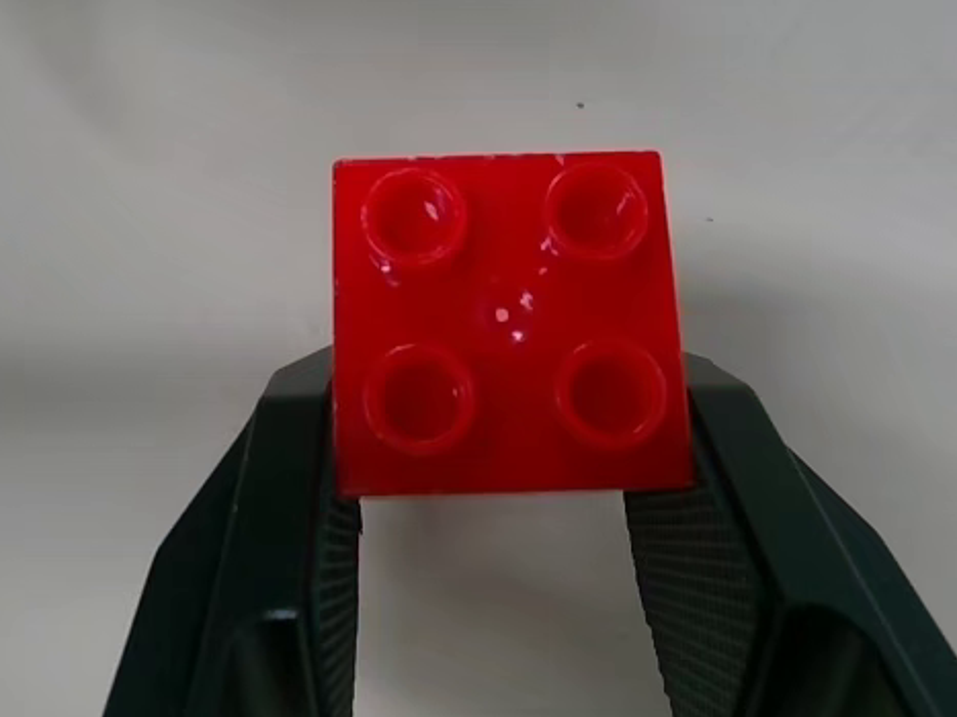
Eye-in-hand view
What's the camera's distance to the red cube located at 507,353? Roughly 0.071 m.
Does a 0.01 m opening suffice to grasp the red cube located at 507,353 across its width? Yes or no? No.
